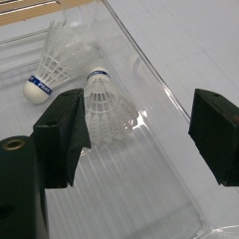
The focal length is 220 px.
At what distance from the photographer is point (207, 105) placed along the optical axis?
9.6 centimetres

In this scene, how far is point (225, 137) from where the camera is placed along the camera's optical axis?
0.084m

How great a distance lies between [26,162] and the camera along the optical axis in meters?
0.068

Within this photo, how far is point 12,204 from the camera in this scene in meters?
0.054

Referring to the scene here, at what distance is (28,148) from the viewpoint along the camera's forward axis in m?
0.075

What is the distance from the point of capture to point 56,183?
8.7 centimetres

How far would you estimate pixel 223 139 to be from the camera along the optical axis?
86 millimetres

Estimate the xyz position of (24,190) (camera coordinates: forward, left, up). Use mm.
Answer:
(58, 25, -19)

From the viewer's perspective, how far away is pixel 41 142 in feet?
0.262

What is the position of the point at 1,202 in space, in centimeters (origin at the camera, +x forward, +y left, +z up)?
(5.5, 3.0, -2.1)

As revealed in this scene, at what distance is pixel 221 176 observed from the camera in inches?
3.48
